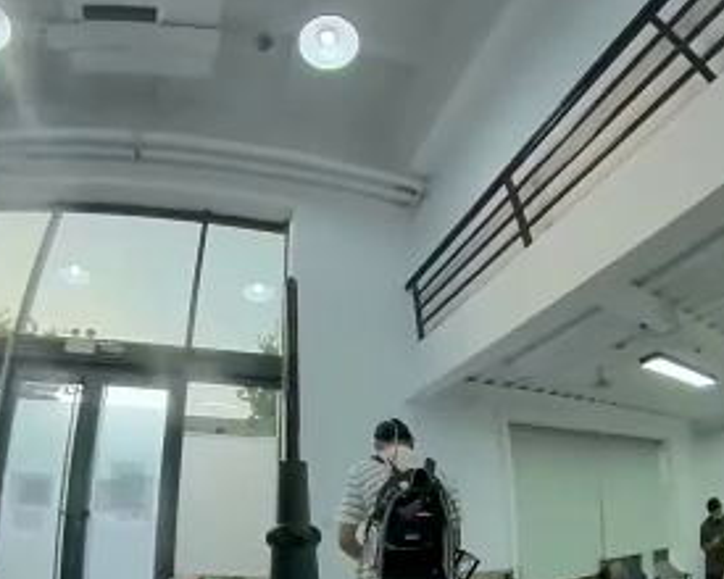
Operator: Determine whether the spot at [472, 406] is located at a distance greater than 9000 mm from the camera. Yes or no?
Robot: no
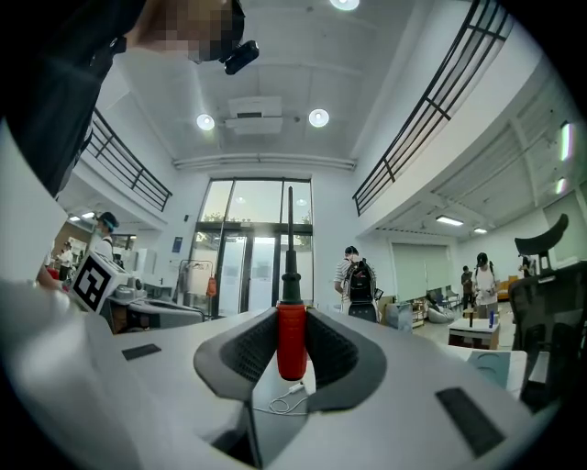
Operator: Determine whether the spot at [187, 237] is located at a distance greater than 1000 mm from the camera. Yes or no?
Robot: yes
